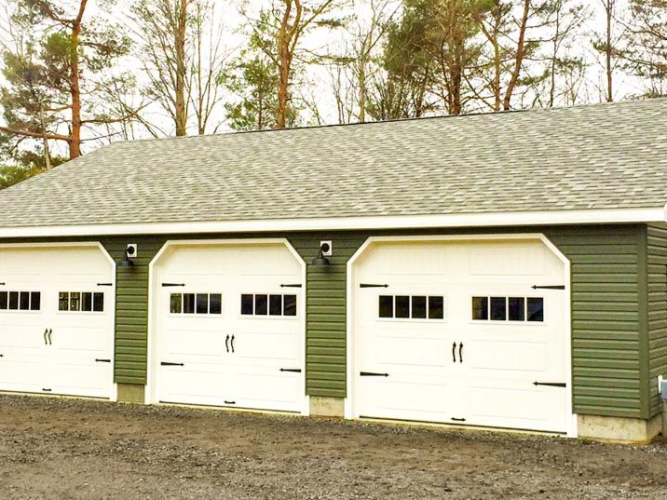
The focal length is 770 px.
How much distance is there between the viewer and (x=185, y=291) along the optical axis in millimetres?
9983

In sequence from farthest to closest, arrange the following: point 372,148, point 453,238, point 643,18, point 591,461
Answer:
point 643,18
point 372,148
point 453,238
point 591,461

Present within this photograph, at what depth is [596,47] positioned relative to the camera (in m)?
20.1

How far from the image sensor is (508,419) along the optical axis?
8.24 m

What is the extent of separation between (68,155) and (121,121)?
71.2 inches

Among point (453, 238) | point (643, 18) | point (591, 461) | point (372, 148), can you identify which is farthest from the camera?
point (643, 18)

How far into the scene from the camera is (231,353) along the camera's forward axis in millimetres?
9687

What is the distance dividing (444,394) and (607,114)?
192 inches

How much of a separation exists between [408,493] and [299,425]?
120 inches

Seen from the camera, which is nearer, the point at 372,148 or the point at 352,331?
the point at 352,331

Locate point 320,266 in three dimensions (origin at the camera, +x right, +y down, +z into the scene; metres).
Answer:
(-0.15, 0.20, 9.12)

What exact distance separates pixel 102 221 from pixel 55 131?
1267 centimetres

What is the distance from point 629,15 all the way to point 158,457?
56.1 feet

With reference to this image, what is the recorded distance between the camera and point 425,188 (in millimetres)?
9082

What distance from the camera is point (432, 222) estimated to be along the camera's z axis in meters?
8.29

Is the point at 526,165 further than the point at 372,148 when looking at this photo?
No

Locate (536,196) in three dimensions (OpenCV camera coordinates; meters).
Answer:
(2.12, -0.56, 8.09)

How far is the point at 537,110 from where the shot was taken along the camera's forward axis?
11.7 metres

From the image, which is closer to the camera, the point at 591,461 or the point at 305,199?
the point at 591,461

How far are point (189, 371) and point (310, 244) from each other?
2.36m

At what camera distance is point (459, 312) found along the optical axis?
8.53 meters

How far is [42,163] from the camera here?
70.9 feet

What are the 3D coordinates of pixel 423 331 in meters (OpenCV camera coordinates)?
(1.02, 0.93, 8.74)
